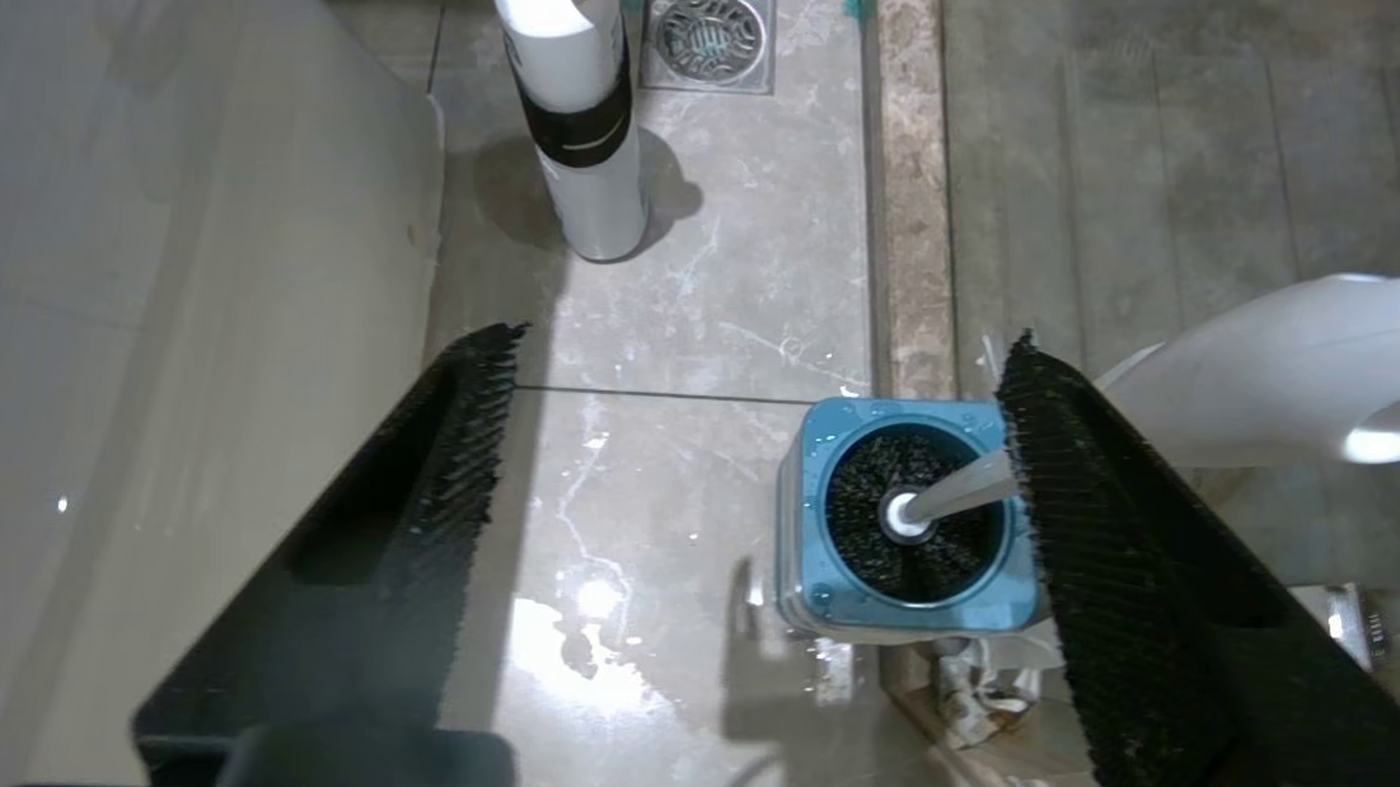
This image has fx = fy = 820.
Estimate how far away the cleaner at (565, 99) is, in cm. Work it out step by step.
True size ≈ 5.5 cm
Edges: (523, 106), (631, 89)
Apparent size = √((631 - 523)² + (106 - 89)²) = 109 px
Distance from the camera = focal length · true size / apparent size = 820 · 5.5 / 109 = 41.4 cm
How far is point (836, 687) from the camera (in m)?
0.501
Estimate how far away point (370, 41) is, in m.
0.626
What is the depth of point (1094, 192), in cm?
54.9
